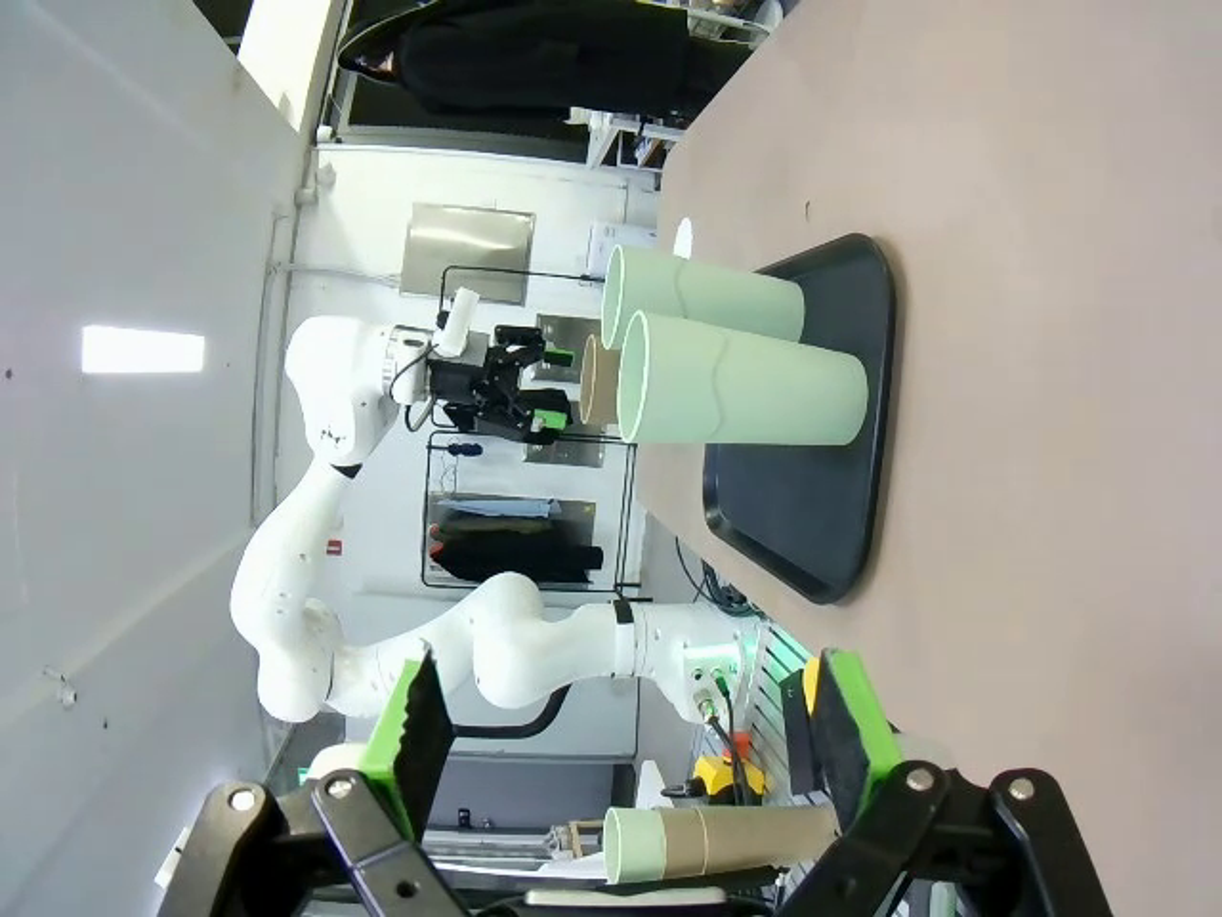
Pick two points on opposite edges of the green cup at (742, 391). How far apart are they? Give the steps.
True size: about 7.1 cm
Edge pixels: (742, 441), (743, 332)
Size in pixels = sqrt((743 - 742)^2 + (441 - 332)^2) = 109 px
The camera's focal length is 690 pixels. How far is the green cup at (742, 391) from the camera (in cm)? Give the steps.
Depth = focal length * true size / size in pixels = 690 * 7.1 / 109 = 44.9 cm
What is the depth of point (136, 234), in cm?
215.2
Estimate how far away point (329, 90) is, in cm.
394.7
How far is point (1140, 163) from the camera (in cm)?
21.2
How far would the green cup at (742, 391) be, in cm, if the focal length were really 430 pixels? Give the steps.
Depth = focal length * true size / size in pixels = 430 * 7.1 / 109 = 28.0 cm
